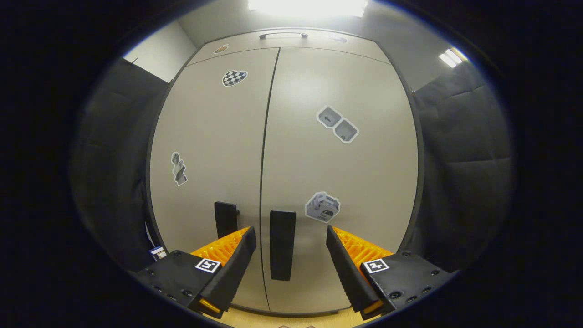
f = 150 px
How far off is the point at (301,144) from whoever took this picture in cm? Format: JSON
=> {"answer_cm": 18.6}
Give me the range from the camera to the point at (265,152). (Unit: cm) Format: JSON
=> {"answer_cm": 18.8}
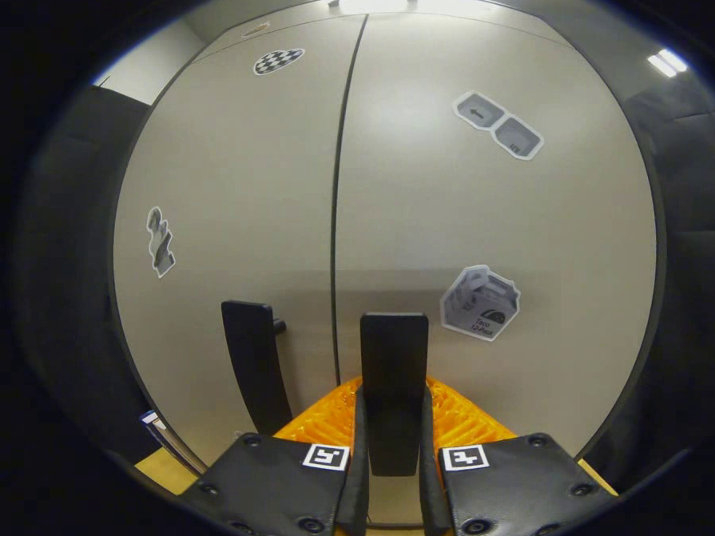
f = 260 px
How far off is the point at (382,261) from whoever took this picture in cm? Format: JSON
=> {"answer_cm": 13.6}
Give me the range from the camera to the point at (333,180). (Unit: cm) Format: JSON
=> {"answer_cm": 13.9}
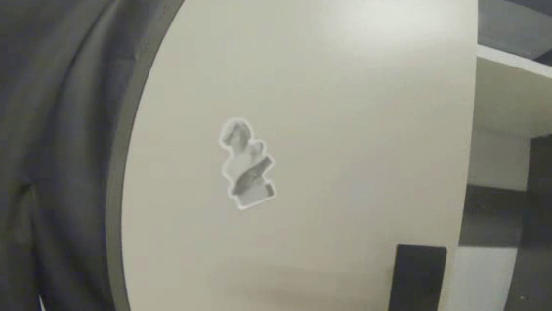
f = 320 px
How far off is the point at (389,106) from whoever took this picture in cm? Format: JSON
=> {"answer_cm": 19.9}
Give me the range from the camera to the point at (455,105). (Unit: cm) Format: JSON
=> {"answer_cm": 19.0}
